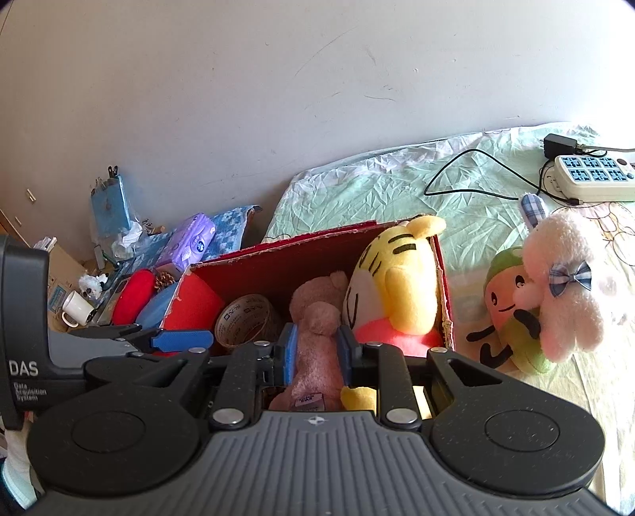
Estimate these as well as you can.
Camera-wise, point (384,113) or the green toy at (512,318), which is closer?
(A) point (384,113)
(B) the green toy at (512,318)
(B)
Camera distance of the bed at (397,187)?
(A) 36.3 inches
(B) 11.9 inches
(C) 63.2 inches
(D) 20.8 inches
(D)
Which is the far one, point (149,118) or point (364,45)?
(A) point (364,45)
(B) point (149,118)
(B)
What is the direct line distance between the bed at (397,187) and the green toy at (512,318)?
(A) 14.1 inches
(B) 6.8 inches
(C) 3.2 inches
(A)
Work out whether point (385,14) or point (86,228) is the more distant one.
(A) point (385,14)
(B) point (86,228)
(B)
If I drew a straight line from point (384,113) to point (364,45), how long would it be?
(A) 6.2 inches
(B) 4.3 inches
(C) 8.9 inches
(A)
